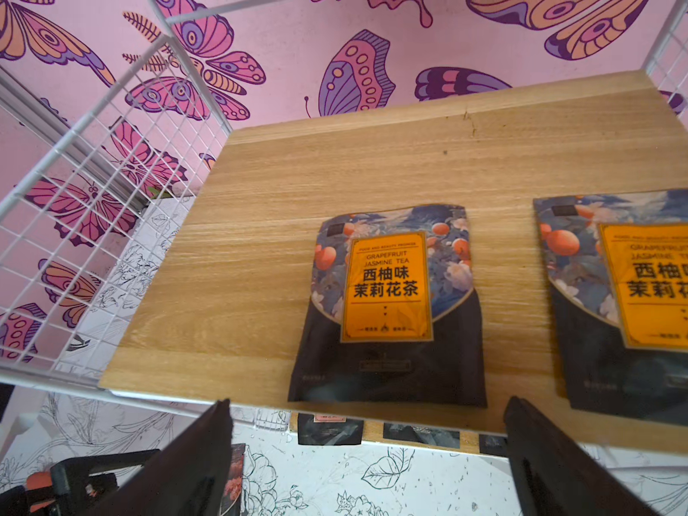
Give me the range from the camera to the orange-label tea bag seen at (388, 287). 0.131 m
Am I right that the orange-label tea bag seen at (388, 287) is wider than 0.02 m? yes
